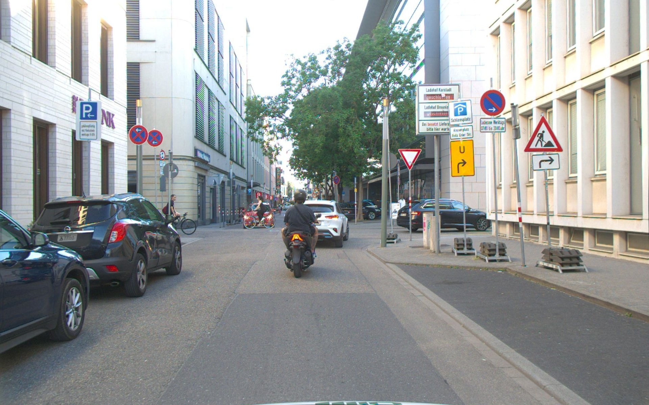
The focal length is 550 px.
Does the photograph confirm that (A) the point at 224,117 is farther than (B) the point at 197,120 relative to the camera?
Yes

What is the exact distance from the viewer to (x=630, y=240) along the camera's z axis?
11991 millimetres

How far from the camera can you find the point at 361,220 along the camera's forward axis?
130 feet

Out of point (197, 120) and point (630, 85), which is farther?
point (197, 120)

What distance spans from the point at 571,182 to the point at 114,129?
1557cm

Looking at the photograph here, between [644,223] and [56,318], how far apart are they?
1061cm

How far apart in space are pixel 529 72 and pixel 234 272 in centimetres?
1142

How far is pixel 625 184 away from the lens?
1210cm

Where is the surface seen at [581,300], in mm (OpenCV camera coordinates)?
(3701, 1423, 8033)

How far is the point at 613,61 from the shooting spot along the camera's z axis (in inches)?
477

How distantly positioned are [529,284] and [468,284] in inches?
40.8

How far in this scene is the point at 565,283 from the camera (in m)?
9.00

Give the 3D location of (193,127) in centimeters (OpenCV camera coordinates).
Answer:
(-865, -436, 3459)

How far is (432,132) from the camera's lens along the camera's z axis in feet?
46.3

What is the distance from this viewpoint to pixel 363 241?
2019 cm

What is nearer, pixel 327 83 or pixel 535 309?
pixel 535 309

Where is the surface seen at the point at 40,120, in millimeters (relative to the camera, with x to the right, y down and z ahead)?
(-7781, -2010, 14651)

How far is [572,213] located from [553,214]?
3.44ft

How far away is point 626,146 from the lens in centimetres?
1209

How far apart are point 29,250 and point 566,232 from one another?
13170 mm

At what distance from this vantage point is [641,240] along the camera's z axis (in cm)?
1167

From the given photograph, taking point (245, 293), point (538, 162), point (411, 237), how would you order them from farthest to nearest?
1. point (411, 237)
2. point (538, 162)
3. point (245, 293)

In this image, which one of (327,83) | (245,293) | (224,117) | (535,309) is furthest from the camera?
(224,117)
